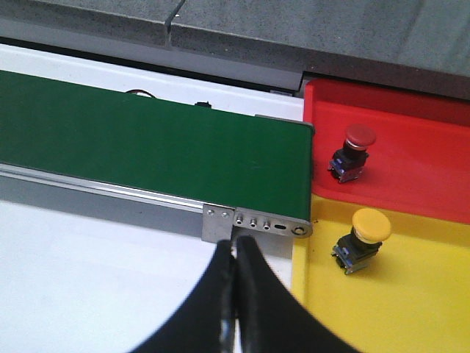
Input: If the image is split into two equal columns numbered 0 and 1 from the right, which holds the red button at (x=360, y=134), column 0 or column 1?
Output: column 0
Input: A graduated filter darkens the photo progressively toward its top edge. Which of the red button at (x=360, y=134) or the yellow button at (x=372, y=226) gets darkened more?
Output: the red button
Input: Should the camera pan right to bring the red button at (x=360, y=134) to the centre of the shot?
Output: yes
